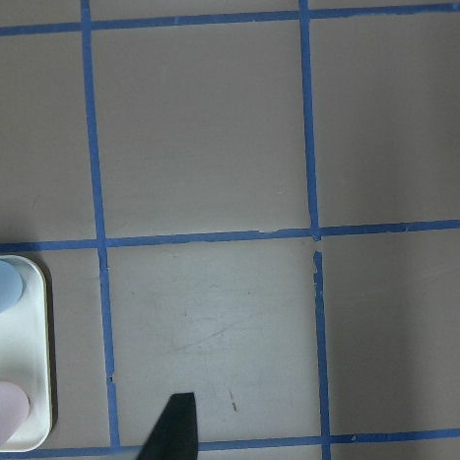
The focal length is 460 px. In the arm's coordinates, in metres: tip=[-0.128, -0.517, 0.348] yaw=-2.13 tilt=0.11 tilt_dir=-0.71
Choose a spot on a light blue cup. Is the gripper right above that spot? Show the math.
Light blue cup: pixel (1, 279)
Going straight down, the gripper lands at: (307, 285)
Offset right in the picture ≈ -0.316 m
Offset up in the picture ≈ 0.018 m
Picture right, in the arm's axes = (cos(yaw), sin(yaw)) = (cos(-2.13), sin(-2.13)) = (-0.531, -0.848)
Picture up, in the arm's axes = (-sin(yaw), cos(yaw)) = (0.848, -0.531)
Move = offset right · picture right + offset up · picture up = -0.316 · (-0.531, -0.848) + 0.018 · (0.848, -0.531) = (0.183, 0.258) m
Target = tip + move = (-0.128, -0.517) + (0.183, 0.258) = (0.055, -0.259) m
Length of the move = √(0.183² + 0.258²) = 0.316 m
Lined up (within 0.02 m)? 0.316 ≥ 0.02, so no
